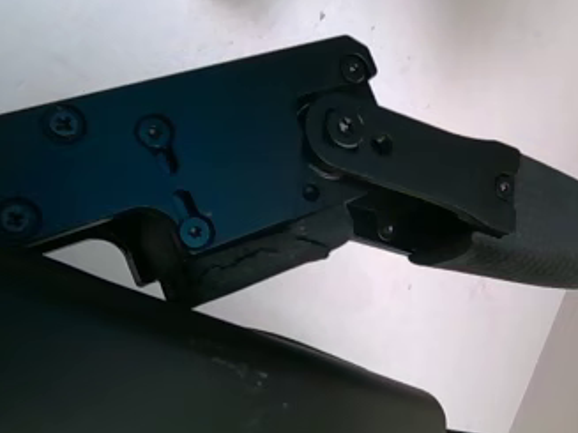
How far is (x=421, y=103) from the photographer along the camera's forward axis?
339mm

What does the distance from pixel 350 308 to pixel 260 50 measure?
0.143 meters

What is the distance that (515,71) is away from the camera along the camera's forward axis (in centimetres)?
42.9

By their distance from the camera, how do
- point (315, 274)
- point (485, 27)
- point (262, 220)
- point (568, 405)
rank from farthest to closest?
1. point (568, 405)
2. point (485, 27)
3. point (315, 274)
4. point (262, 220)

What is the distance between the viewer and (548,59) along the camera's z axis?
0.473m

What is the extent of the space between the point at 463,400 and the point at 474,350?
0.041 meters

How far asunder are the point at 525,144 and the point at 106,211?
447 millimetres

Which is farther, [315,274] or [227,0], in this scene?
[315,274]

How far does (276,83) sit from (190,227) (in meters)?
0.021

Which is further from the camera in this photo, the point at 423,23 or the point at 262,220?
the point at 423,23

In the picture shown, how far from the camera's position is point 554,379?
877 mm

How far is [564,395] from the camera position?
863 millimetres

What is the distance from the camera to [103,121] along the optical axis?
0.260 feet

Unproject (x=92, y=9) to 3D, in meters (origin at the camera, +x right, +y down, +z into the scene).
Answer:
(-0.050, -0.053, 0.189)

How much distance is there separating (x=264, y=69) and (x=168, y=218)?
0.022 metres

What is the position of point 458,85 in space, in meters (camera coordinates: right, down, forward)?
(0.092, -0.071, 0.369)

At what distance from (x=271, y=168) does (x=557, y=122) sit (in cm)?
49.6

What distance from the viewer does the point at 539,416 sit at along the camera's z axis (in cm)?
86.0

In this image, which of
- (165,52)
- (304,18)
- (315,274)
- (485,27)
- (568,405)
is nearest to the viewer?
(165,52)

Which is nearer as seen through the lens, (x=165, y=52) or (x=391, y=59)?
(x=165, y=52)

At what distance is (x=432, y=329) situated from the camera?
1.393 ft

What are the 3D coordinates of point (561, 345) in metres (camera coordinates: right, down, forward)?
(0.366, 0.175, 0.895)

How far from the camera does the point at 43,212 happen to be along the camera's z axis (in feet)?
0.250
